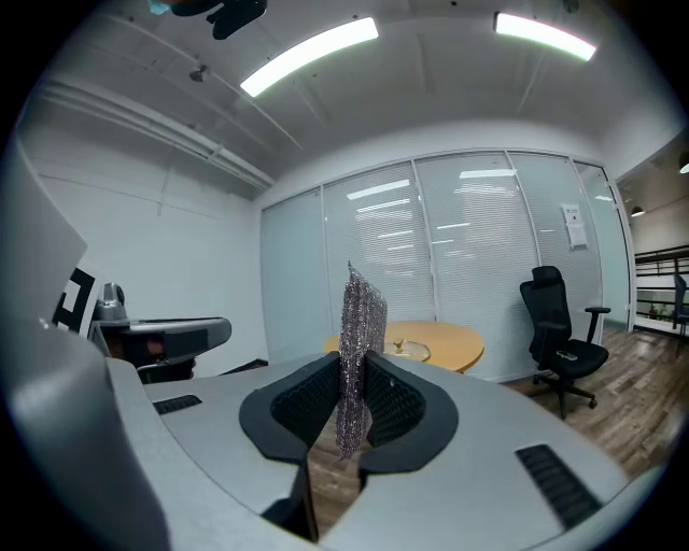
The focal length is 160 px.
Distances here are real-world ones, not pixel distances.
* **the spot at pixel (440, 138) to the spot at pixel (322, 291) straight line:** 6.7 feet
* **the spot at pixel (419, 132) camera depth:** 4.4 feet
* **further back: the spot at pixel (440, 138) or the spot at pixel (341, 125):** the spot at pixel (341, 125)
